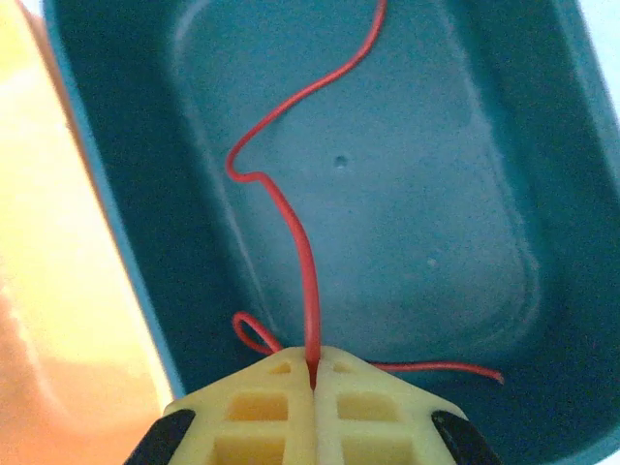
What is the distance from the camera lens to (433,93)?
0.555ft

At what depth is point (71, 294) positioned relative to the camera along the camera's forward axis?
0.232m

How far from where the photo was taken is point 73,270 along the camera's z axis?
230 millimetres

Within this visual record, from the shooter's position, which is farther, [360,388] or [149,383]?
[149,383]

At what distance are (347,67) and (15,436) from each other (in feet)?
0.913

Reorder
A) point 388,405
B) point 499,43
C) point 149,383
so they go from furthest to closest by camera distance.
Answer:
point 149,383
point 499,43
point 388,405

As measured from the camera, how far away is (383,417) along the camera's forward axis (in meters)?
0.072

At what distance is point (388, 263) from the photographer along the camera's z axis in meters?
0.182

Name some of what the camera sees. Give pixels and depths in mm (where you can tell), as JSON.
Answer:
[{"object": "single red cable", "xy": [290, 223]}, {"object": "tray floor", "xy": [407, 194], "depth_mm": 177}]

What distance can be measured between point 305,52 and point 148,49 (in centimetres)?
7.8

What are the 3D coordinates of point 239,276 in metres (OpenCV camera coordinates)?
(-0.035, 0.023, 0.198)

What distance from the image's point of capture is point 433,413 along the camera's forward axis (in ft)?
0.208

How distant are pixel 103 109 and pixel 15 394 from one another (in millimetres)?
197

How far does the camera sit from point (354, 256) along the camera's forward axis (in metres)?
0.186

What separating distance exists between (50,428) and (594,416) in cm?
28.4

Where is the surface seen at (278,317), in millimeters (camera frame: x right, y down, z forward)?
(-15, 44, 199)

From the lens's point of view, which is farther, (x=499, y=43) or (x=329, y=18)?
(x=329, y=18)

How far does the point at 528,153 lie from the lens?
14.7 cm
